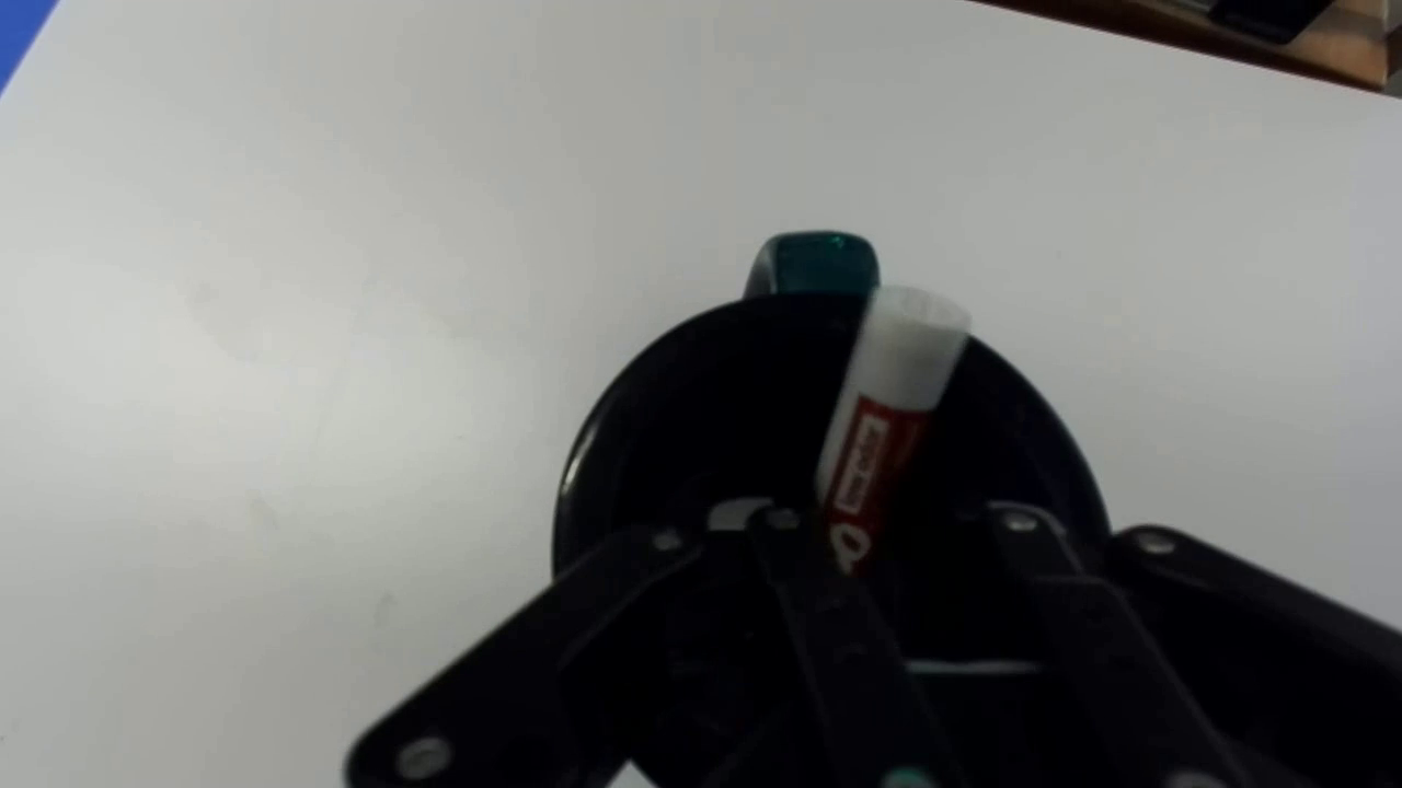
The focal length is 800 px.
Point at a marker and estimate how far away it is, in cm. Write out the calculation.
Pixel: (912, 335)
Edges: (834, 414), (918, 442)
Apparent span = √((918 - 834)² + (442 - 414)²) = 89 px
Real span ≈ 1.6 cm
Depth = focal length · real span / apparent span = 800 · 1.6 / 89 = 14.4 cm
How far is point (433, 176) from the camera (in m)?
0.264
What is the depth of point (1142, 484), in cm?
25.6
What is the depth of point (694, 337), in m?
0.156
